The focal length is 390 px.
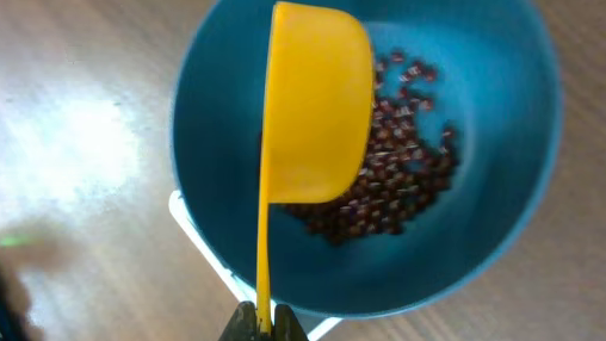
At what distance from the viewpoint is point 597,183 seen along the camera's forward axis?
22.4 centimetres

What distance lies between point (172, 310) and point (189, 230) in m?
0.079

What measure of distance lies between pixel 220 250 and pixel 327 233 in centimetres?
6.8

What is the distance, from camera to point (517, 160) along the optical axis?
0.165m

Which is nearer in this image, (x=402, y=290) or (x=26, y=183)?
(x=402, y=290)

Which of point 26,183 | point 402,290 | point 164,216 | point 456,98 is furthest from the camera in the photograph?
point 26,183

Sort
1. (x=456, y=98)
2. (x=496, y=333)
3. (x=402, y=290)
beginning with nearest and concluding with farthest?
(x=402, y=290)
(x=456, y=98)
(x=496, y=333)

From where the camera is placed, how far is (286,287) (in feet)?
0.610

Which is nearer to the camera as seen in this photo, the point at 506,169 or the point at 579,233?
the point at 506,169

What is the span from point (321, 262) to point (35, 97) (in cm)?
36.9

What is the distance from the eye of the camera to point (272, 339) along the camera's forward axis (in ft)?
0.244

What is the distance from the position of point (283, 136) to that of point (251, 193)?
0.134 m

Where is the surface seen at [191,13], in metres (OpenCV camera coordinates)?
(-0.095, -0.132, 0.322)

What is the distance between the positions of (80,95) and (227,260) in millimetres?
282

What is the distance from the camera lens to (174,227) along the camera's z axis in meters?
0.322

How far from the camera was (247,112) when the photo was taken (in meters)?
0.240

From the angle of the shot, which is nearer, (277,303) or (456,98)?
(277,303)

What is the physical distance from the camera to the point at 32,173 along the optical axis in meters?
0.391

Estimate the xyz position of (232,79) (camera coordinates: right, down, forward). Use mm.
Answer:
(-42, -53, 225)

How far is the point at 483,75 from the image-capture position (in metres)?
0.187

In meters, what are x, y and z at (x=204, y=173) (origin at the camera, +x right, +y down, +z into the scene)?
(-0.056, 0.002, 0.216)

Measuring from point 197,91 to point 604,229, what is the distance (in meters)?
0.234

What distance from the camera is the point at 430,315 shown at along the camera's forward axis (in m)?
0.250
